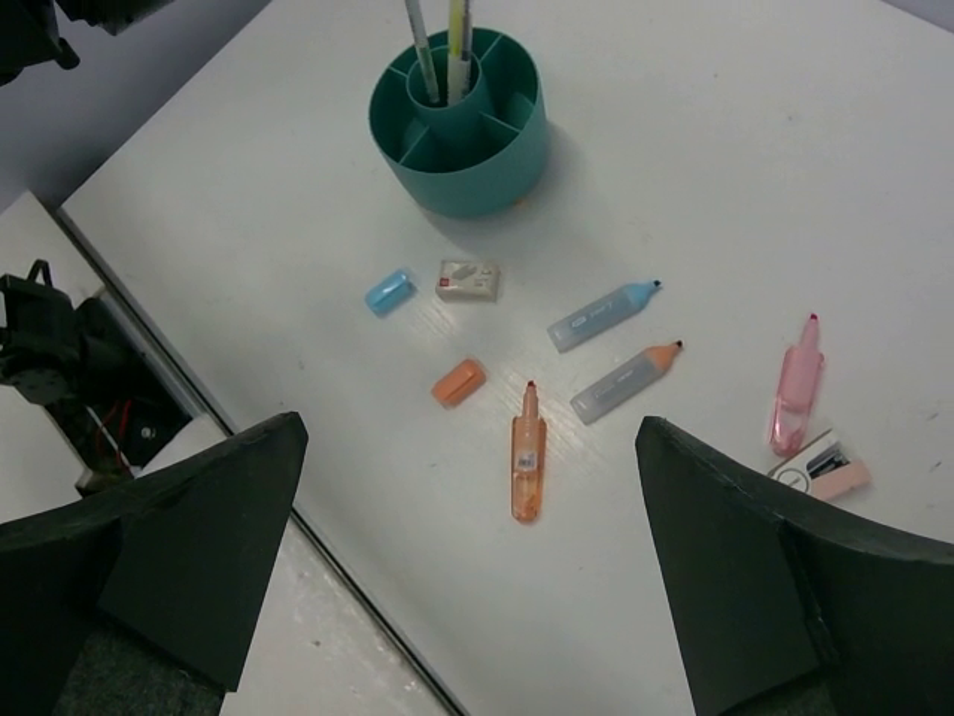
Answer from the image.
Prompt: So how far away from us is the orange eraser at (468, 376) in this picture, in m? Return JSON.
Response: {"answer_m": 0.499}

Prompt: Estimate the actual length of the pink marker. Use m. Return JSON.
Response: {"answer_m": 0.117}

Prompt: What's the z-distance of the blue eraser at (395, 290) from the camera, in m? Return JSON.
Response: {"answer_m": 0.539}

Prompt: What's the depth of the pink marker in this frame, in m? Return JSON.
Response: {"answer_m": 0.447}

